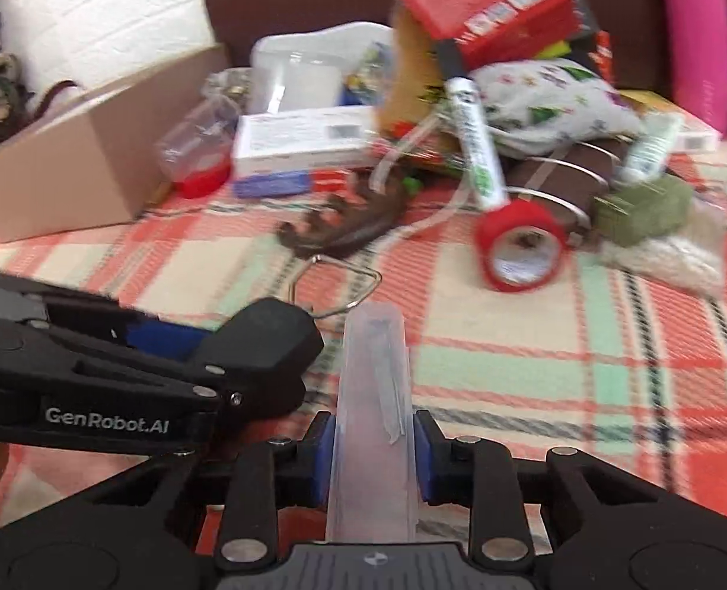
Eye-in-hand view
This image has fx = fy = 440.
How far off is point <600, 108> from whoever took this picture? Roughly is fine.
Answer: approx. 25 centimetres
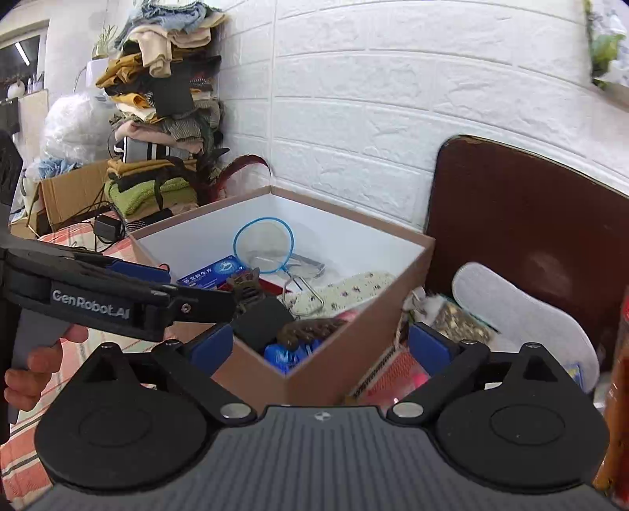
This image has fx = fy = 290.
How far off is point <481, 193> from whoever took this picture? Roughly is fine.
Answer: approx. 29 centimetres
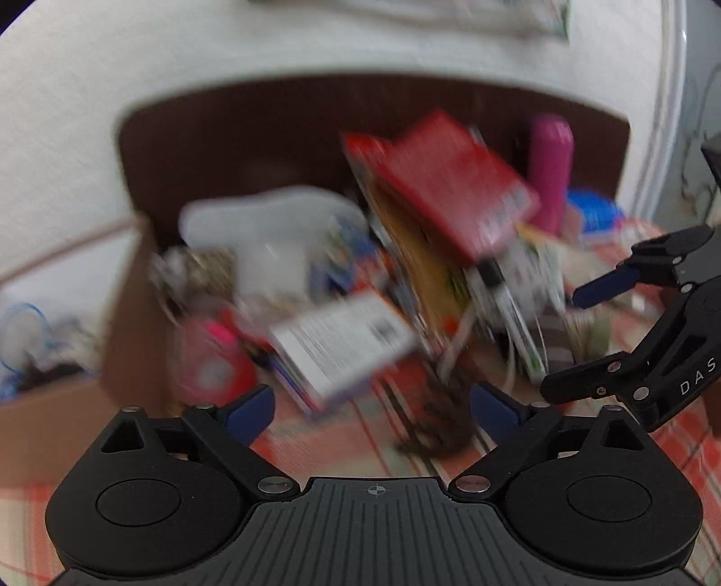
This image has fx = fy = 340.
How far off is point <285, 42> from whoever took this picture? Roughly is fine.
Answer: approx. 28 centimetres
